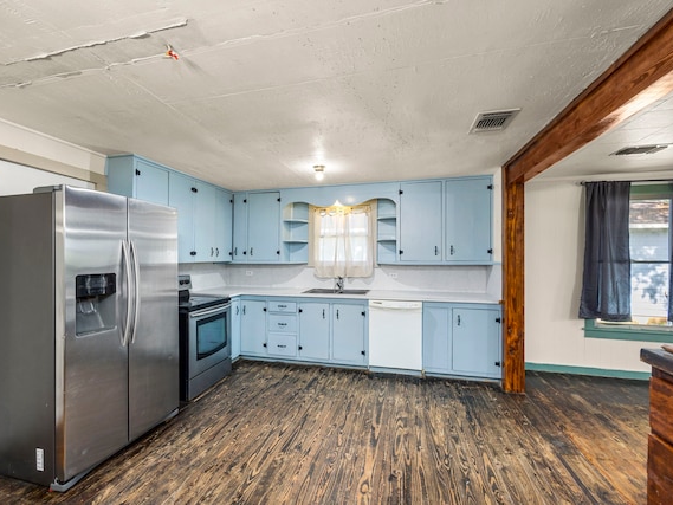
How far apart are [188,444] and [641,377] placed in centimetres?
470

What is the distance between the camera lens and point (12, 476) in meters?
1.84

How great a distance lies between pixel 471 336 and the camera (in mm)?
3489

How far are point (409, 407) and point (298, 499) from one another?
1.45 meters

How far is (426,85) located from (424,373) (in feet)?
9.99

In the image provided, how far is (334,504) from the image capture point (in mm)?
1731

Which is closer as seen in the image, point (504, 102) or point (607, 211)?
point (504, 102)

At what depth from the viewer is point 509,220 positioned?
3256 mm

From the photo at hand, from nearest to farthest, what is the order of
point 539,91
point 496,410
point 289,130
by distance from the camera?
point 539,91, point 289,130, point 496,410

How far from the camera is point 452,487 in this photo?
1.89 meters

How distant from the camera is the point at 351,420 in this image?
2651mm

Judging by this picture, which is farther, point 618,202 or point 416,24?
point 618,202

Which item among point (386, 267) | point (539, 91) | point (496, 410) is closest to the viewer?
point (539, 91)

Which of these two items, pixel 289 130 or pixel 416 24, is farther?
pixel 289 130

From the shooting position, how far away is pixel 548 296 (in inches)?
149

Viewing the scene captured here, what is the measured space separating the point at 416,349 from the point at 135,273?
9.69ft

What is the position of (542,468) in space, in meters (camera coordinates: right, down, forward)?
(1.36, 1.43, 2.07)

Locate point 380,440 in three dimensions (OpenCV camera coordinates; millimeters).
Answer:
(332, 1450, 2367)

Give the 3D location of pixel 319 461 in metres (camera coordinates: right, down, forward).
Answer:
(-0.12, 1.44, 2.10)

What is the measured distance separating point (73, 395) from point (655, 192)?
557 centimetres

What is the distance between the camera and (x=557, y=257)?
377cm

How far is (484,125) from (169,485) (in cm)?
318

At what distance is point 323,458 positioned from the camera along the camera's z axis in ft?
7.02
